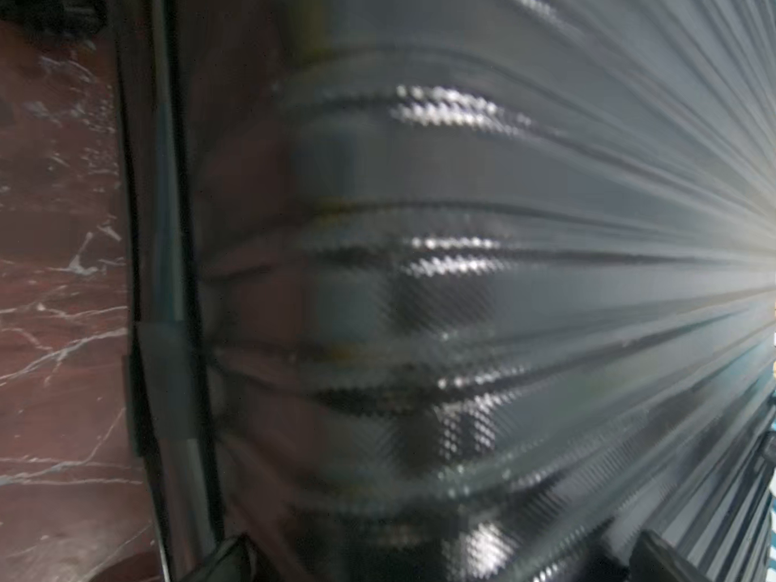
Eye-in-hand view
- Wrist-cam up/down from the tool axis toward the small black spoked wheel: up
- the small black spoked wheel L-R distance from jaws: left 18.6 cm
- the small black spoked wheel distance along gripper axis: 16.4 cm
